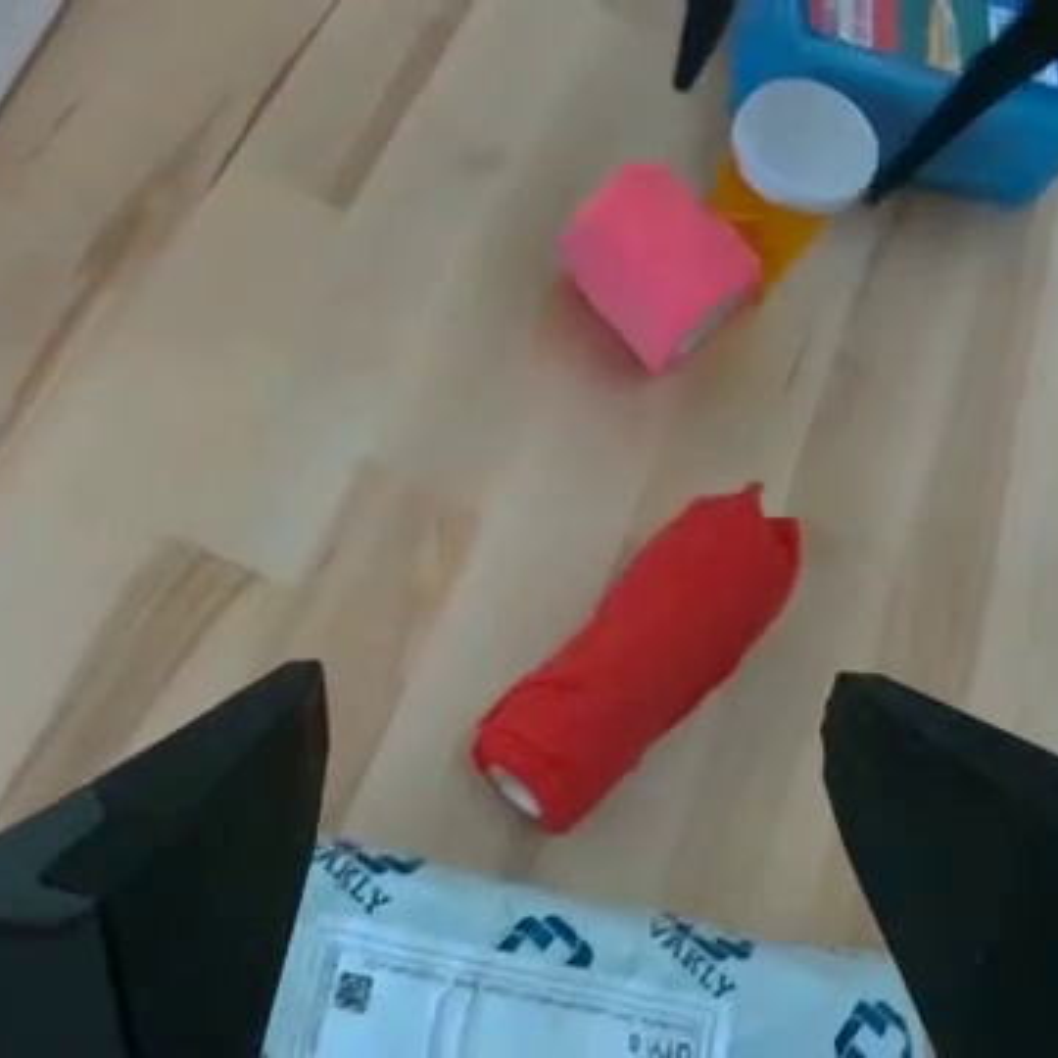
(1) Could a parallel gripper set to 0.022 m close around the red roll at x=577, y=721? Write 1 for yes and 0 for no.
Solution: 0
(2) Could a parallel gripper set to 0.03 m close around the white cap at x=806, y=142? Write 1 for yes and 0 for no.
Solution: 0
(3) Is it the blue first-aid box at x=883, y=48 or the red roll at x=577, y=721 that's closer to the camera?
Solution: the red roll
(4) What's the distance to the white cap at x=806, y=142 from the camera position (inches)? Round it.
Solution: 12 in
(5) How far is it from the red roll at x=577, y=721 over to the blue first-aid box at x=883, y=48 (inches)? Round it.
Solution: 11 in
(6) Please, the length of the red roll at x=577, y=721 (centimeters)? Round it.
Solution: 13 cm
